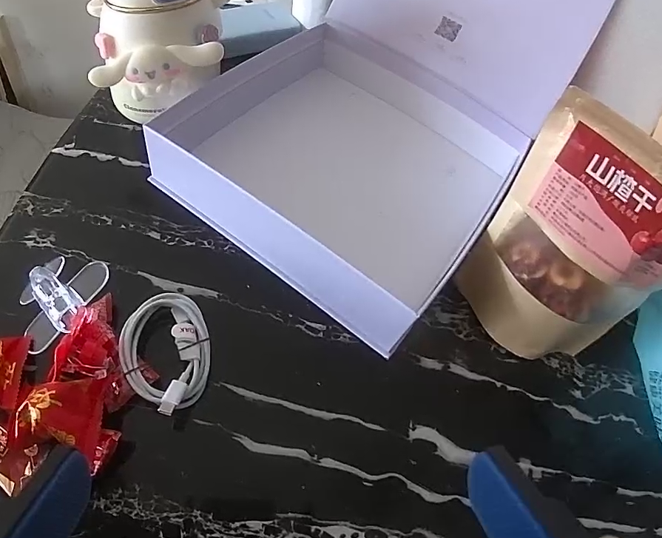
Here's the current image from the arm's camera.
**Question:** Estimate the camera's range to the point at (395, 516). In centimetres, please. Digits only.
**Answer:** 23.3

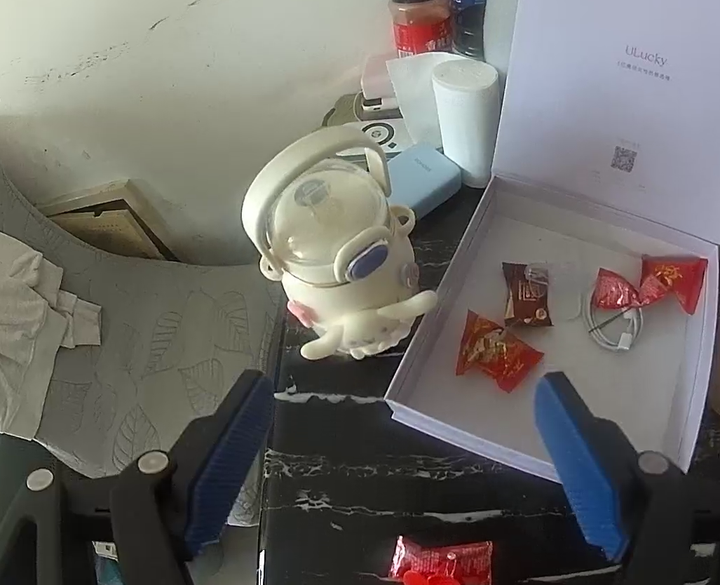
**Question:** Estimate the camera's range to the point at (124, 157). In centimetres, please. Digits only.
**Answer:** 67.0

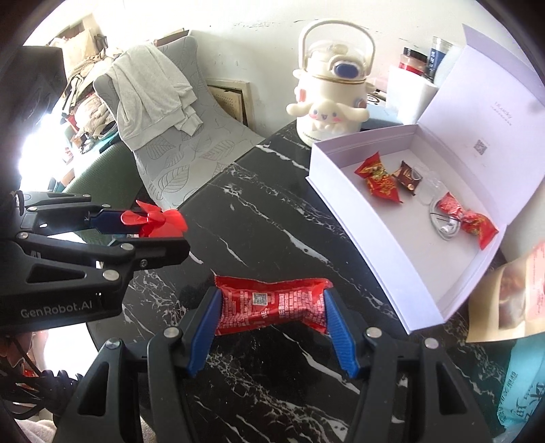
**Question:** Estimate the camera's range to the point at (315, 58). In centimetres, please. Digits only.
**Answer:** 16.9

